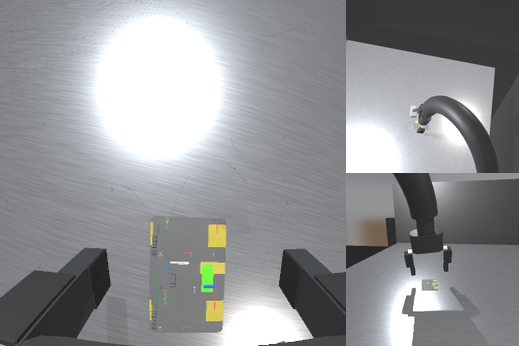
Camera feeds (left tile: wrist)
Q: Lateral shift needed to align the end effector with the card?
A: 6 mm left
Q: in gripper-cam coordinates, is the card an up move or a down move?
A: down
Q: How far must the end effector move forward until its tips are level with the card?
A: 37 mm
